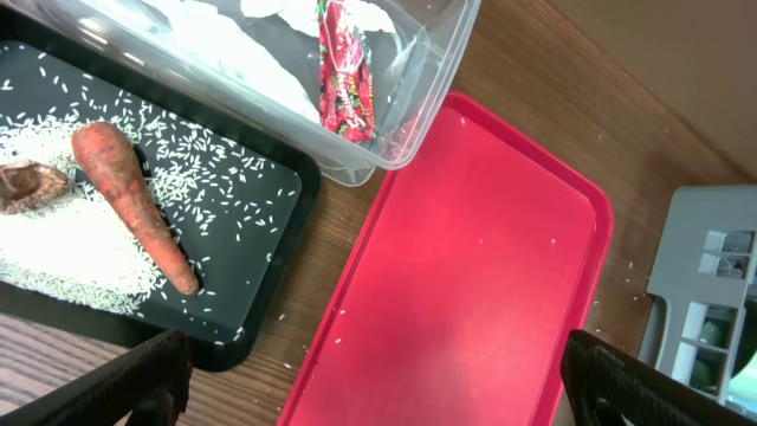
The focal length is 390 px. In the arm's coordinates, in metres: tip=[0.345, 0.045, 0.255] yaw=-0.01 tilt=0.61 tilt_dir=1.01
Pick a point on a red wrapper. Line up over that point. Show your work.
Red wrapper: pixel (343, 77)
Spot straight below the gripper: (277, 267)
Offset right in the image ≈ 0.054 m
Offset up in the image ≈ 0.175 m
Image right, in the arm's axes = (cos(yaw), sin(yaw)) = (cos(-0.01), sin(-0.01)) = (1.000, -0.010)
Image up, in the arm's axes = (-sin(yaw), cos(yaw)) = (0.010, 1.000)
Move = offset right × image right + offset up × image up = 0.054 × (1.000, -0.010) + 0.175 × (0.010, 1.000) = (0.056, 0.174) m
Goal = tip + move = (0.345, 0.045) + (0.056, 0.174) = (0.401, 0.219) m
Length of the move = √(0.056² + 0.174²) = 0.183 m
Already lined up (within 0.02 m)? 0.183 ≥ 0.02, so no
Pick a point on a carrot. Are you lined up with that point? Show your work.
Carrot: pixel (135, 207)
Spot straight below the gripper: (277, 267)
Offset right in the image ≈ -0.106 m
Offset up in the image ≈ 0.048 m
Image right, in the arm's axes = (cos(yaw), sin(yaw)) = (cos(-0.01), sin(-0.01)) = (1.000, -0.010)
Image up, in the arm's axes = (-sin(yaw), cos(yaw)) = (0.010, 1.000)
Move = offset right × image right + offset up × image up = -0.106 × (1.000, -0.010) + 0.048 × (0.010, 1.000) = (-0.106, 0.049) m
Goal = tip + move = (0.345, 0.045) + (-0.106, 0.049) = (0.239, 0.094) m
Length of the move = √((-0.106)² + 0.049²) = 0.117 m
Lined up (within 0.02 m)? 0.117 ≥ 0.02, so no
